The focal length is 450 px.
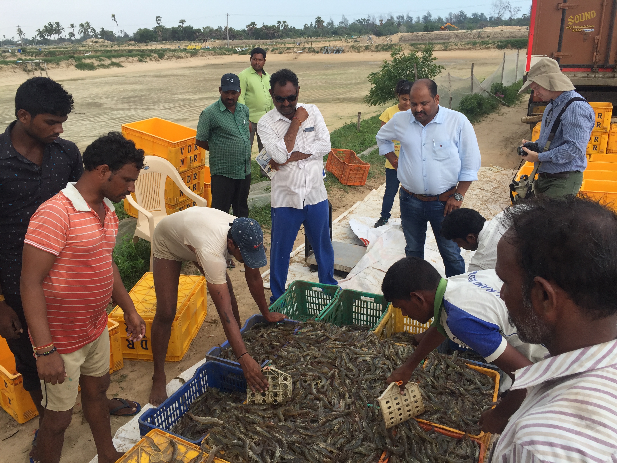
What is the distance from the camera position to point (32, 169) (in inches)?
112

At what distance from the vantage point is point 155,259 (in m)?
3.59

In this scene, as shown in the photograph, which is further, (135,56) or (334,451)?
(135,56)

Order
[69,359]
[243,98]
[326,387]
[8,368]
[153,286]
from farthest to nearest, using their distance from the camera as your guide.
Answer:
[243,98] > [153,286] > [8,368] > [326,387] > [69,359]

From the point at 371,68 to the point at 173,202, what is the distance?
3455 cm

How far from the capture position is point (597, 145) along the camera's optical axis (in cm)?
836

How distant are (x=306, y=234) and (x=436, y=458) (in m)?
3.06

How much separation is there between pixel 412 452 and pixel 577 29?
10.7 metres

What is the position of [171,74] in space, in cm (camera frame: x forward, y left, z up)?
(3475, 1059, 1211)

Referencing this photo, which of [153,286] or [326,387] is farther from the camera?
[153,286]

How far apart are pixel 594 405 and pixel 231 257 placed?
513 centimetres

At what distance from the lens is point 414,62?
12.9m

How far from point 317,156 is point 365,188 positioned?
4.60m

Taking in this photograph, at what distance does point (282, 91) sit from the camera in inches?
172

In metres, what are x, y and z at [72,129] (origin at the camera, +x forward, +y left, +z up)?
(14.80, 7.77, 3.37)

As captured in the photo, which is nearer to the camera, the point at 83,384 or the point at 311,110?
the point at 83,384

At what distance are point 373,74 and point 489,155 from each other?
4.72 m

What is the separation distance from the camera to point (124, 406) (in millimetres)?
3643

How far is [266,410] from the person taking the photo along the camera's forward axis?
9.91ft

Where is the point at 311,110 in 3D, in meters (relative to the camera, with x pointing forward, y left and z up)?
(4.68, -0.03, 1.26)

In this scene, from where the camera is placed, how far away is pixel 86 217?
2551 mm

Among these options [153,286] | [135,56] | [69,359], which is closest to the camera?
[69,359]

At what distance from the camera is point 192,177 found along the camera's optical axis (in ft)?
21.6
